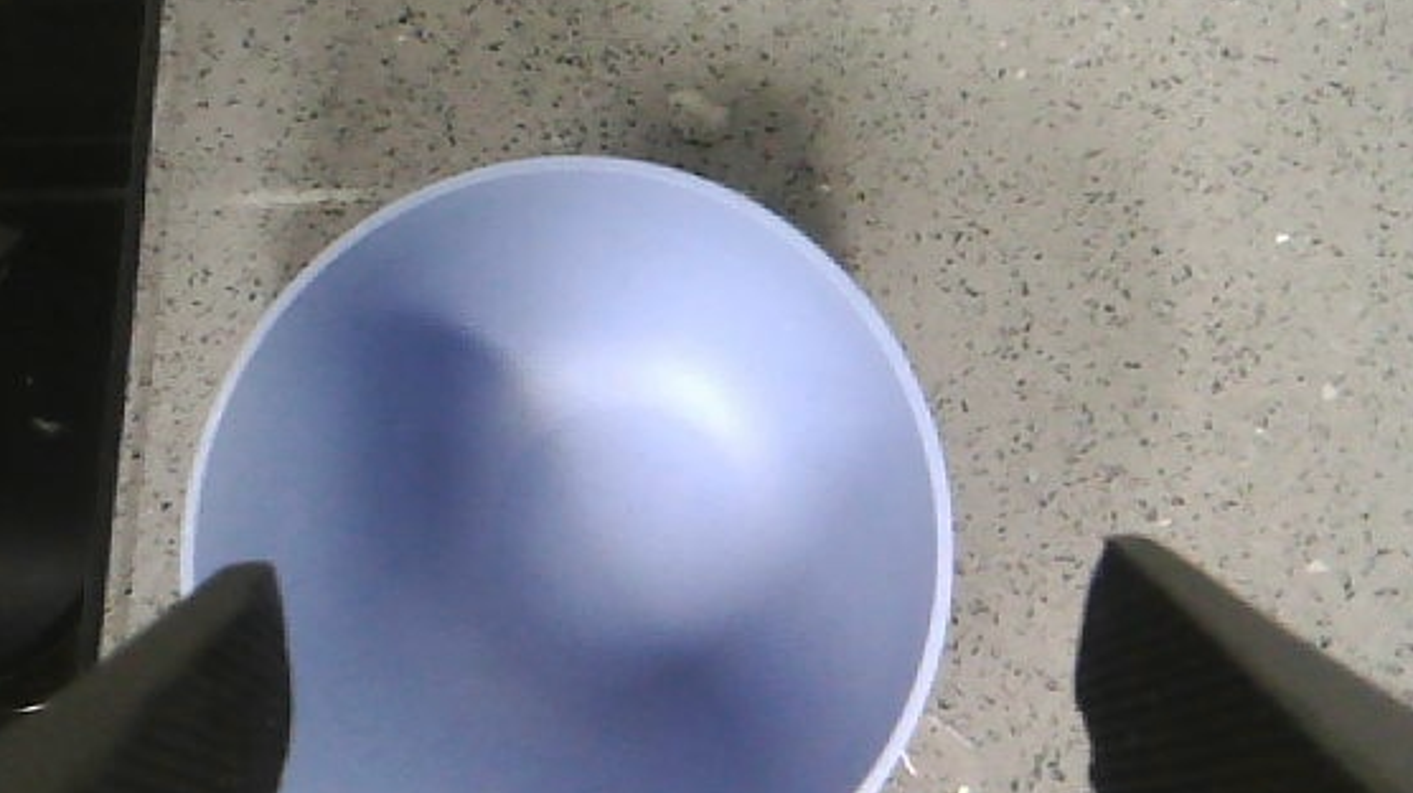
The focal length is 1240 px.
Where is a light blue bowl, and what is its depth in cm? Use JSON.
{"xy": [560, 535], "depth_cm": 30.2}
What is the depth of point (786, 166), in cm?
32.1
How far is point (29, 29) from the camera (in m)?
0.356
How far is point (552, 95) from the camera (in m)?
0.334
